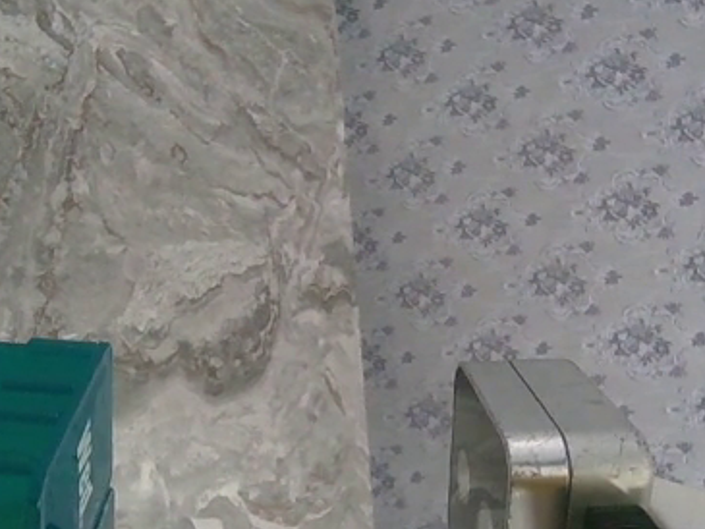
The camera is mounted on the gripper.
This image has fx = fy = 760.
- Please compare point <178, 82> and point <586, 2> and say which is nearer to the camera.
- The closer one is point <178, 82>.
- How far off is point <228, 172> from whoever took this picture?
- It's about 52cm away.
- Give the depth of point <437, 172> relative to the camera.
- Roughly 72cm.
- Which object, point <205, 466> or point <568, 329>, has more distance to the camera?
- It's point <568, 329>.
- What distance is point <389, 319> from the camera at?
- 74cm from the camera.
- Distance of point <389, 319> relative to point <437, 172>?
- They're about 15cm apart.
